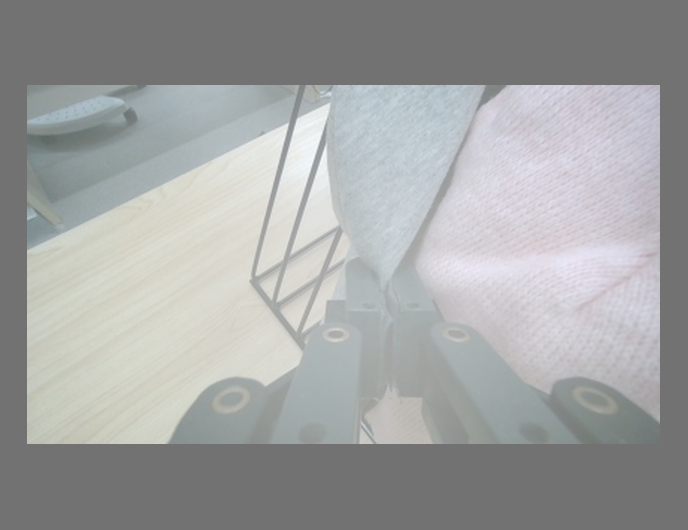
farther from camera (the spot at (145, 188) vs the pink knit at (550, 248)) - The spot at (145, 188).
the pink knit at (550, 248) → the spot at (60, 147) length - 1846 millimetres.
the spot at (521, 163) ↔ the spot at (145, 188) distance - 1388 millimetres.
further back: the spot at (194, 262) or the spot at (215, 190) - The spot at (215, 190).
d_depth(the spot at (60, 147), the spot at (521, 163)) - 1276 millimetres.
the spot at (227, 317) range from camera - 235 millimetres.
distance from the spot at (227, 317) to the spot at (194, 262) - 63 millimetres.
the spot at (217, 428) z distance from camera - 49 millimetres.
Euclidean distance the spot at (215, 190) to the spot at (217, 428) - 303 millimetres.
